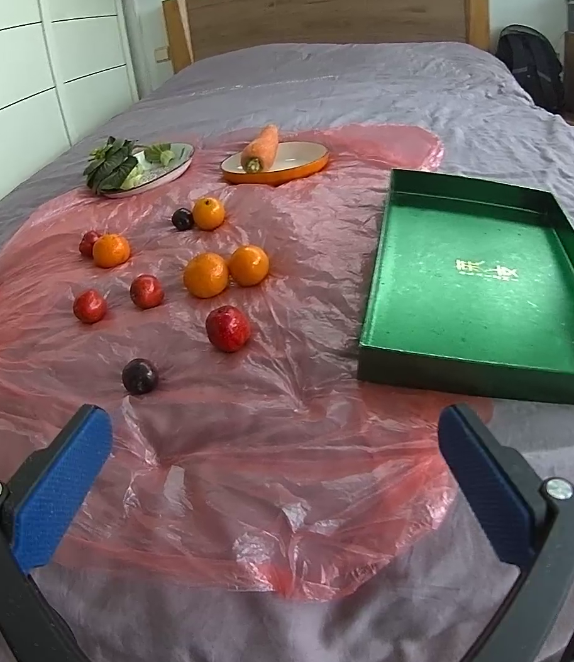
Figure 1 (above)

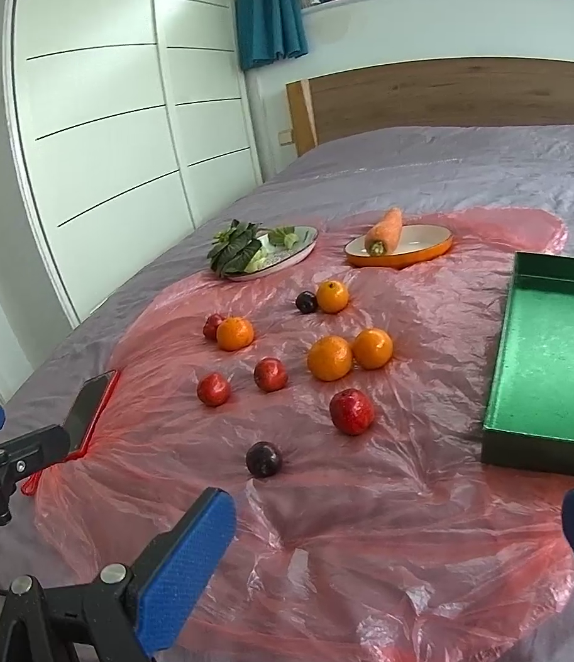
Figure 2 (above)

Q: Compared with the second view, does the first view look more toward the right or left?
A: Right
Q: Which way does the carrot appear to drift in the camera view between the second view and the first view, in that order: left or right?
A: Left
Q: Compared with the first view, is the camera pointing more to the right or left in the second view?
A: Left
